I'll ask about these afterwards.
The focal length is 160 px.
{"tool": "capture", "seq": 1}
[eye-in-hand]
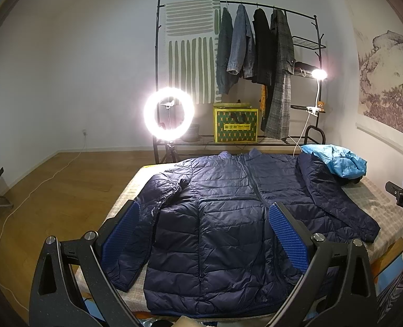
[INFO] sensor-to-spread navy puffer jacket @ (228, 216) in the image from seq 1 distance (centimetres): 39.7
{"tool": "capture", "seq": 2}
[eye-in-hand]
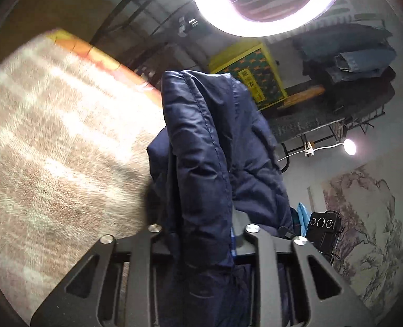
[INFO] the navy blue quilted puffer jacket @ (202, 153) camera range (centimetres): 7.8
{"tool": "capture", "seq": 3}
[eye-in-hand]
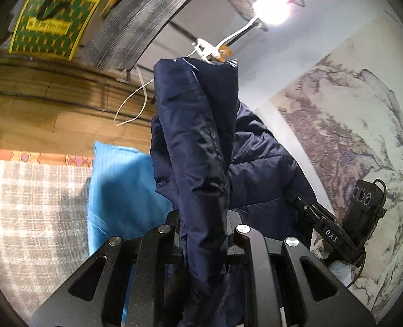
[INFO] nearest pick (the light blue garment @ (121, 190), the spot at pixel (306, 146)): light blue garment @ (121, 190)
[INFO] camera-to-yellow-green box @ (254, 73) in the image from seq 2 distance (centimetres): 59.1
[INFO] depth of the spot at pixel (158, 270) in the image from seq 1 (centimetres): 27.6
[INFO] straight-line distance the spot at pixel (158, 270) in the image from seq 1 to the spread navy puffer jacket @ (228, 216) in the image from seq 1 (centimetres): 21.9
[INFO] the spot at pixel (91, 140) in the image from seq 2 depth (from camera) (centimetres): 10.0
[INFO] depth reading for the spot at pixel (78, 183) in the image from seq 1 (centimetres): 117.3
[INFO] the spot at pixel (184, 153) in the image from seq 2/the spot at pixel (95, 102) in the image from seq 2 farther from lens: spot at pixel (95, 102) in the image from seq 2
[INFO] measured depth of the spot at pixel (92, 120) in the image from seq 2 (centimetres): 10.5
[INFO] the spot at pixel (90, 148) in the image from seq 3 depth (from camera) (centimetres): 57.8
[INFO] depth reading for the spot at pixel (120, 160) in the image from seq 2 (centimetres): 11.6
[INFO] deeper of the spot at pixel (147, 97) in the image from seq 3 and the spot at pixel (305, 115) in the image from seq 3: spot at pixel (147, 97) in the image from seq 3
